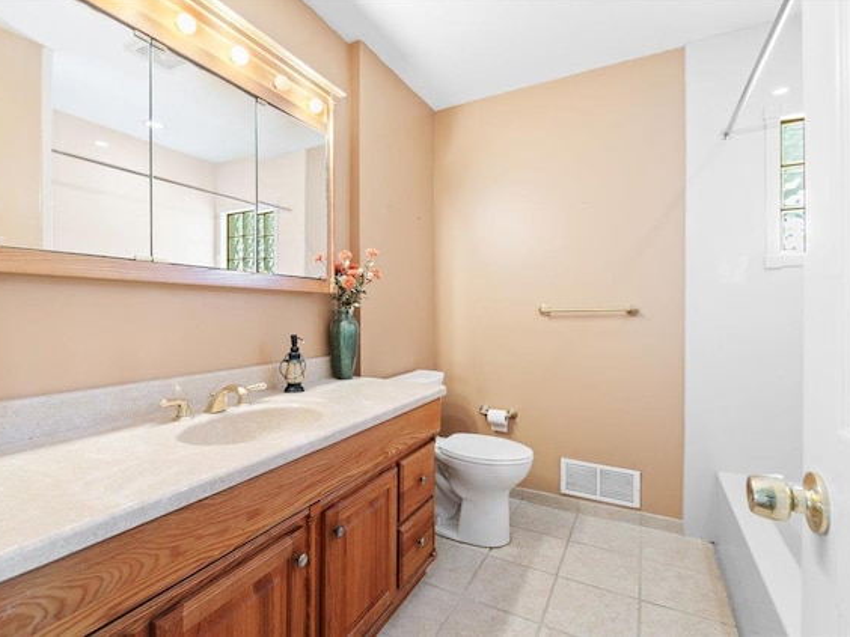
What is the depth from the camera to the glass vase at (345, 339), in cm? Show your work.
Edge pixels: (343, 306), (343, 380)
Real span parallel to the image plane ≈ 33.8 cm
Span in the image = 380 − 306 = 74 px
Focal length ≈ 400 px
Depth = focal length × real span / span in the image = 400 × 33.8 / 74 = 182.7 cm
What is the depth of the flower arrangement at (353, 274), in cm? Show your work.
Edge pixels: (350, 251), (350, 308)
Real span parallel to the image plane ≈ 26.9 cm
Span in the image = 308 − 251 = 57 px
Depth = focal length × real span / span in the image = 400 × 26.9 / 57 = 188.8 cm
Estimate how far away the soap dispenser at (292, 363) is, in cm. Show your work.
Edge pixels: (292, 334), (292, 392)
Real span parallel to the image plane ≈ 23.2 cm
Span in the image = 392 − 334 = 58 px
Depth = focal length × real span / span in the image = 400 × 23.2 / 58 = 160.0 cm
